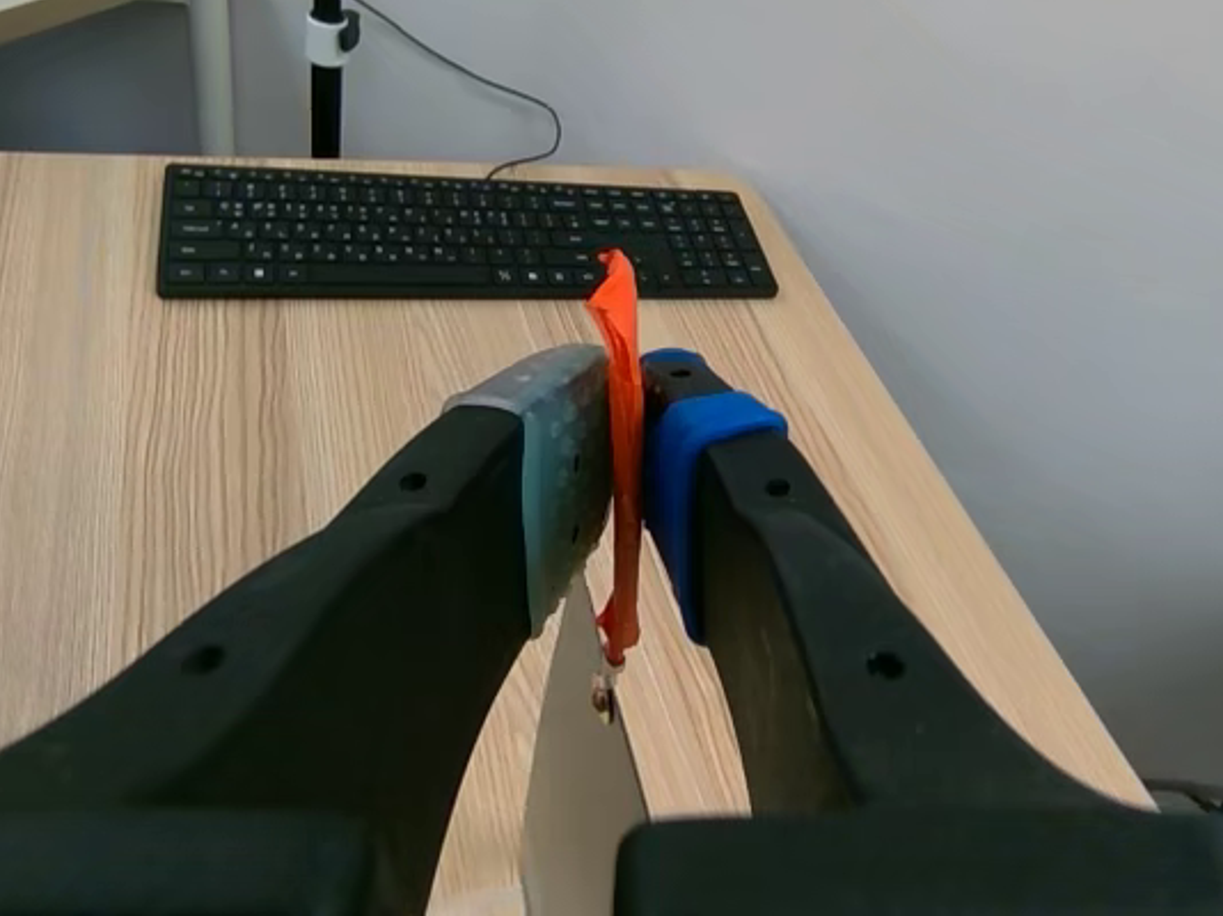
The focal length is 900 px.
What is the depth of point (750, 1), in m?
0.703
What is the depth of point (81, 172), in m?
0.566
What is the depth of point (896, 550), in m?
0.546
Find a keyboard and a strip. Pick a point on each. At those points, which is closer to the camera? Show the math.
Keyboard: at (456, 230), depth ~ 60.9 cm
Strip: at (626, 436), depth ~ 12.0 cm
Compare the depths: 12.0 < 60.9
Closer: strip
